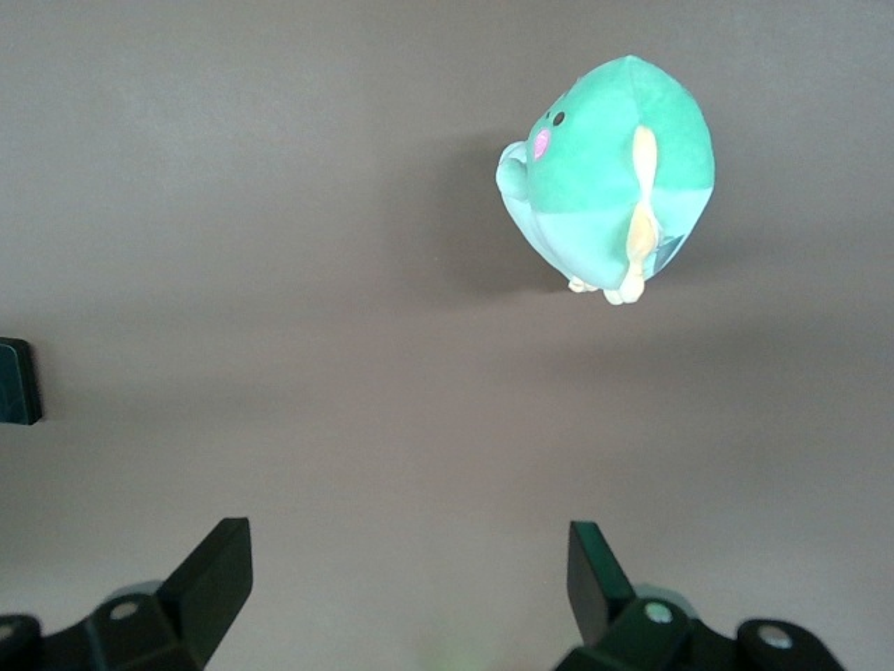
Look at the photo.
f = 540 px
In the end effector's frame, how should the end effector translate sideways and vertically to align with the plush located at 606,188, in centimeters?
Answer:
right 9.4, up 12.3
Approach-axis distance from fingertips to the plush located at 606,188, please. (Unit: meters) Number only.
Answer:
0.131
